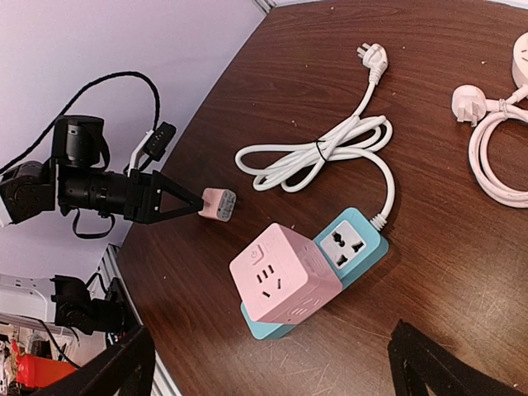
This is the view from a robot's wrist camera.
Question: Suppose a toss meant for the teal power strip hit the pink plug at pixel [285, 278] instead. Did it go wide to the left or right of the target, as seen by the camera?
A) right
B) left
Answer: B

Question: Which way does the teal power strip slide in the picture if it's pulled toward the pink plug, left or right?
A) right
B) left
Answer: B

